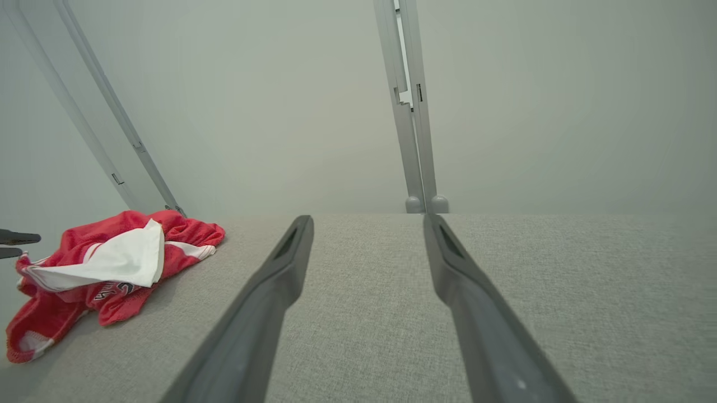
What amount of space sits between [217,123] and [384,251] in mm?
750

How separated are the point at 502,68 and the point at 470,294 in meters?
0.54

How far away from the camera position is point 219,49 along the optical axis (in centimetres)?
70.1

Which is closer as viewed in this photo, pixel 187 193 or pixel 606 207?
pixel 606 207

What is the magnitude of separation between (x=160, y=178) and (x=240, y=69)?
65.2 cm

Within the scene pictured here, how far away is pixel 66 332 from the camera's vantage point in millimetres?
325

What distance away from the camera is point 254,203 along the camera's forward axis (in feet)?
3.11

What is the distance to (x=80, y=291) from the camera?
31.4 cm

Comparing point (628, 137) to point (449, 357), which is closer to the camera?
point (449, 357)

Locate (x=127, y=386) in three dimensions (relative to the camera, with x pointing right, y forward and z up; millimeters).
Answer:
(-203, 233, -165)

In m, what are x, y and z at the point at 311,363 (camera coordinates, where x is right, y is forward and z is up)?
(-0.035, 0.211, -0.126)

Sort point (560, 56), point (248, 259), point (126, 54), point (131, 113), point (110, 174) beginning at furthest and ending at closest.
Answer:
1. point (131, 113)
2. point (126, 54)
3. point (110, 174)
4. point (560, 56)
5. point (248, 259)

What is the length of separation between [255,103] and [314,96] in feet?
0.61

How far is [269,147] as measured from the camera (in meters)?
0.80

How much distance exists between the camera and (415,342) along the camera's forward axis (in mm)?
205

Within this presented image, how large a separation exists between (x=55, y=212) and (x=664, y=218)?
3.758ft

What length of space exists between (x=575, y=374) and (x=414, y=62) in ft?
1.77

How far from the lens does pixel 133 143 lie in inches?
38.75

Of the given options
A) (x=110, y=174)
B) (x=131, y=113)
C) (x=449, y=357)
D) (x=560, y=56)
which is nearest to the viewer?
(x=449, y=357)

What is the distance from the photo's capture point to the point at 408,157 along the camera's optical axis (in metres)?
0.65

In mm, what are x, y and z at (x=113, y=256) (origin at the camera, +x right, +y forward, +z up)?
(-291, 321, -67)

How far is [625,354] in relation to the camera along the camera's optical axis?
6.41 inches

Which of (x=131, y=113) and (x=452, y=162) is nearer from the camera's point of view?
(x=452, y=162)
